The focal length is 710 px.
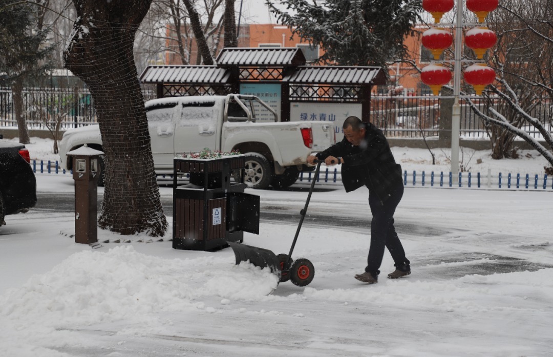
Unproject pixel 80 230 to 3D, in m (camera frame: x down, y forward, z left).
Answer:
(0.66, 8.99, 2.50)

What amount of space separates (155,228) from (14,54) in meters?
15.2

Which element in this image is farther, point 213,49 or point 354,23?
point 213,49

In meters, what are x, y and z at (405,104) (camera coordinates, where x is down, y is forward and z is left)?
(-2.82, 26.98, -4.93)

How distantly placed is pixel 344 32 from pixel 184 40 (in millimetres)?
18231

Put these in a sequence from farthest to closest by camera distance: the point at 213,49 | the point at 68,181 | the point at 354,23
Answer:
the point at 213,49 → the point at 354,23 → the point at 68,181

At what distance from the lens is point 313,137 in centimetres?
1493

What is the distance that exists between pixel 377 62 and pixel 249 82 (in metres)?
6.07

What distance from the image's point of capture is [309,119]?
1822 cm

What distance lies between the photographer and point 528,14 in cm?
1828

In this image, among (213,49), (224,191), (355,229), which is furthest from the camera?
(213,49)

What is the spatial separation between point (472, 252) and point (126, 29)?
211 inches

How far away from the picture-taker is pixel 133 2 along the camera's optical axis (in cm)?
909

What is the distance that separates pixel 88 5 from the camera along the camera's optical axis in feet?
29.5

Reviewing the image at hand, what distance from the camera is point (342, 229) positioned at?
10891mm

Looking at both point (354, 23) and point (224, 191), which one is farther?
point (354, 23)

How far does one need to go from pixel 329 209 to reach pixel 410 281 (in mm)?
5627

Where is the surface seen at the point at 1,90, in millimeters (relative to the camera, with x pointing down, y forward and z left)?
(-3443, 27578, 10759)

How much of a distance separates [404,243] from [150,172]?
364 centimetres

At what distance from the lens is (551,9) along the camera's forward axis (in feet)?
56.1

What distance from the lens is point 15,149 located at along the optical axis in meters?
10.1

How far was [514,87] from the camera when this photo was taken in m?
21.1

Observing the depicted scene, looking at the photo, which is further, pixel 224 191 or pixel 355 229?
pixel 355 229
